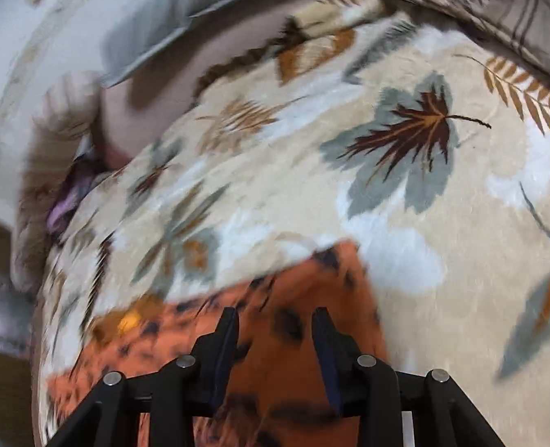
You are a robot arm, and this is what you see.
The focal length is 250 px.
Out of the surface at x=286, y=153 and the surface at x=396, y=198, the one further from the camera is the surface at x=286, y=153.
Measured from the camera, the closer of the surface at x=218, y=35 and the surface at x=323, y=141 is the surface at x=323, y=141.
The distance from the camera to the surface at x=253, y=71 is 36.3 centimetres.
